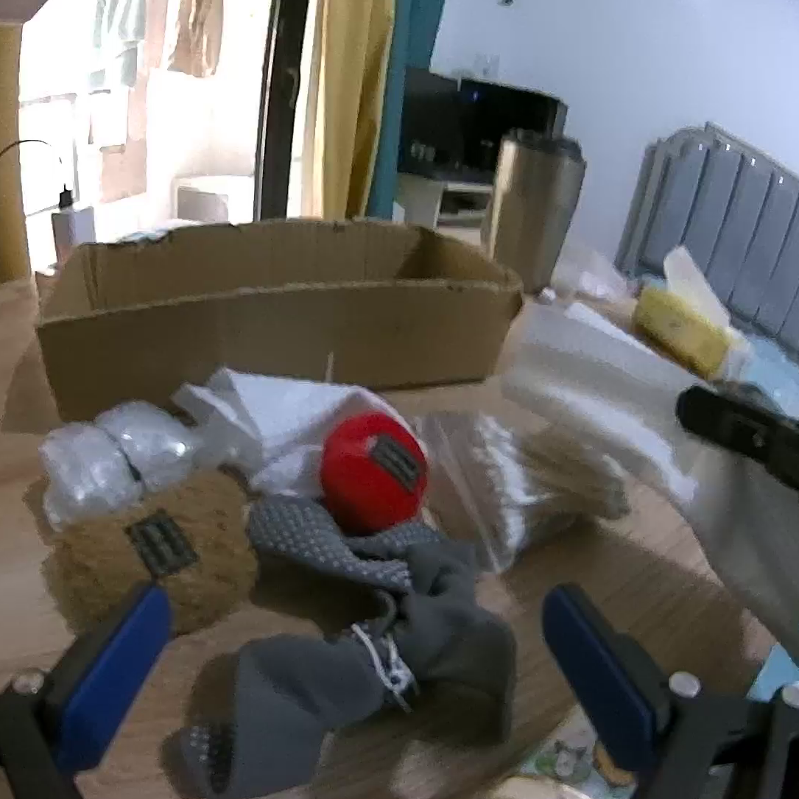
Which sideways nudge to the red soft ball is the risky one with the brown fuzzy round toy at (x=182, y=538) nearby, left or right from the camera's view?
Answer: Left.
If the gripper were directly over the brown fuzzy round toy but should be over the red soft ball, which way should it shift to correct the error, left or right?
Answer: Right.
